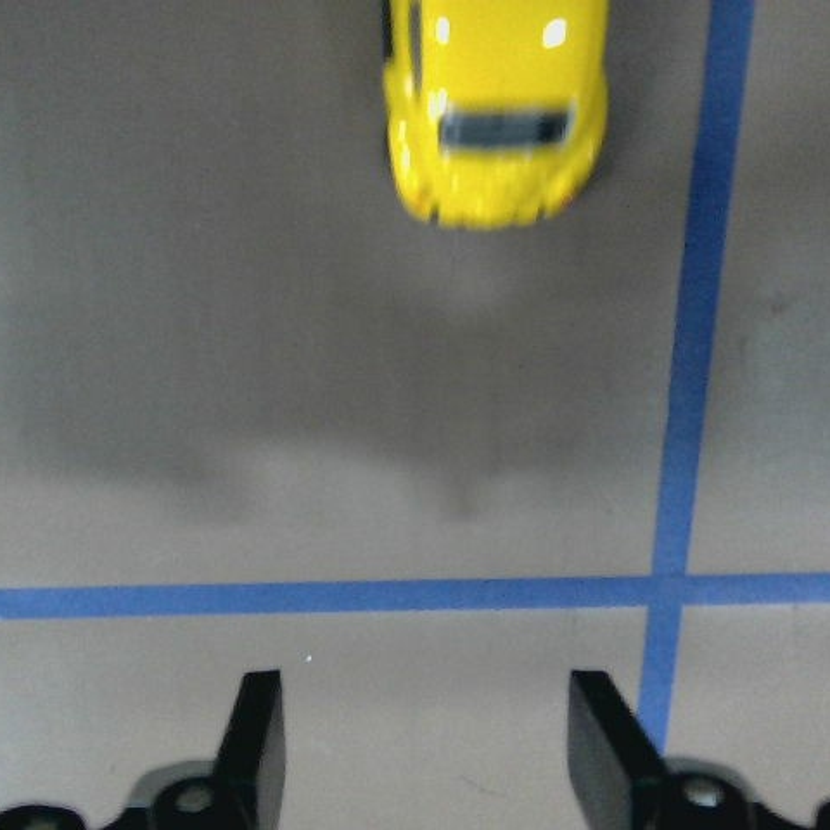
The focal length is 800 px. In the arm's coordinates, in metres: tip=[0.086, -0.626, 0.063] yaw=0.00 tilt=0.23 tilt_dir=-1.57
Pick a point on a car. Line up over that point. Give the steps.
Car: at (495, 85)
Going straight down, the gripper lands at: (414, 543)
Gap right in the image ≈ 0.012 m
Gap up in the image ≈ 0.118 m
Image right, in the arm's axes = (cos(yaw), sin(yaw)) = (cos(0.00), sin(0.00)) = (1.000, 0.000)
Image up, in the arm's axes = (-sin(yaw), cos(yaw)) = (0.000, 1.000)
Move = gap right × image right + gap up × image up = 0.012 × (1.000, 0.000) + 0.118 × (0.000, 1.000) = (0.012, 0.118) m
Target = tip + move = (0.086, -0.626) + (0.012, 0.118) = (0.098, -0.508) m
Distance to move = √(0.012² + 0.118²) = 0.119 m
Lined up before the move (within 0.02 m)? 0.119 ≥ 0.02, so no
